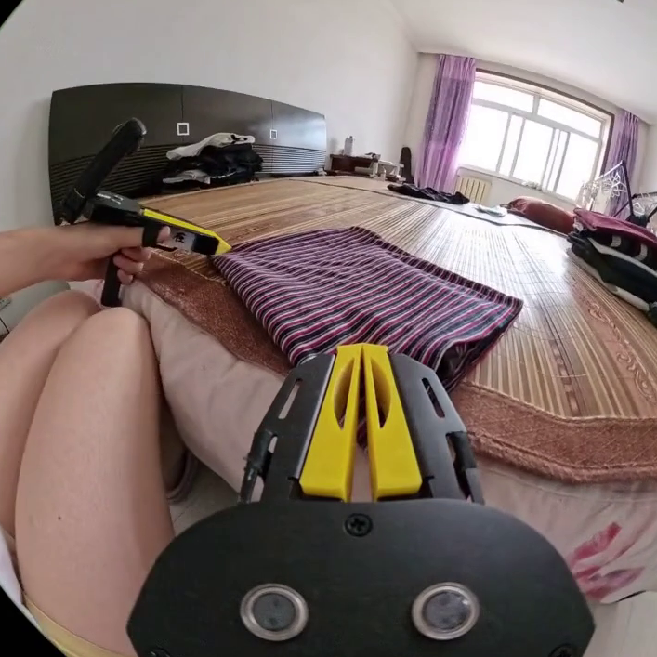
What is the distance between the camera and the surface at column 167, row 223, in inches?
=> Approximately 15.7 in.
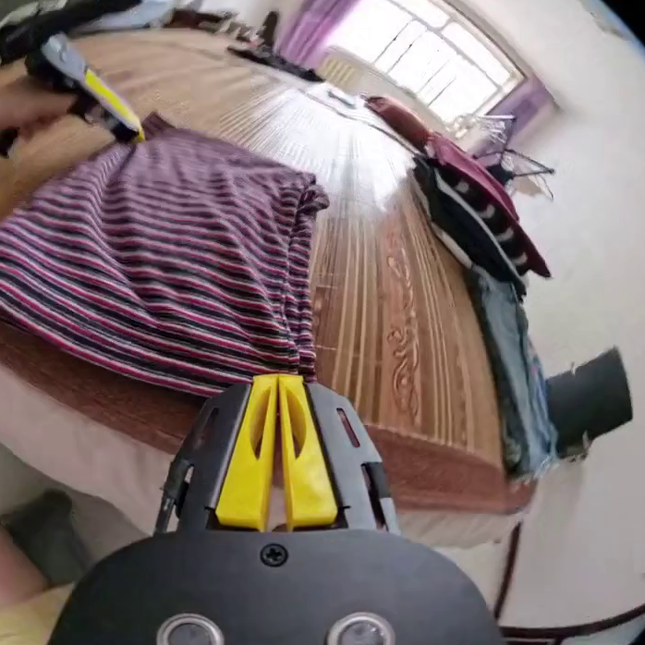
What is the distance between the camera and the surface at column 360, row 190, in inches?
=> Approximately 26.5 in.
